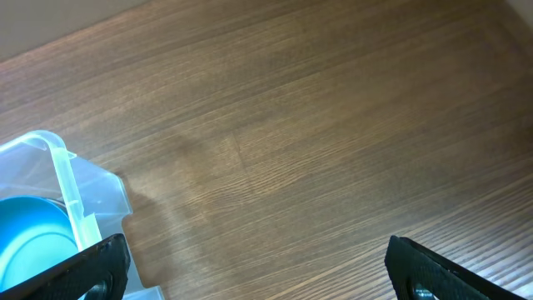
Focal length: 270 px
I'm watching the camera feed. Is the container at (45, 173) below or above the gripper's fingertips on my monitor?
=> above
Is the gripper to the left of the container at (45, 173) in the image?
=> no
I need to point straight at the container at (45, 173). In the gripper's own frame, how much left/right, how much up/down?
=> left by 25.7 cm; down by 8.5 cm
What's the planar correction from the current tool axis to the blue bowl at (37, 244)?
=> left by 28.7 cm; down by 17.9 cm
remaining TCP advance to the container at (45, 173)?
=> 19.9 cm
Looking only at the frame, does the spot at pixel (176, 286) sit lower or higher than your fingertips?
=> lower
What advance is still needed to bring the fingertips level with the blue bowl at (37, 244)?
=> 18.4 cm
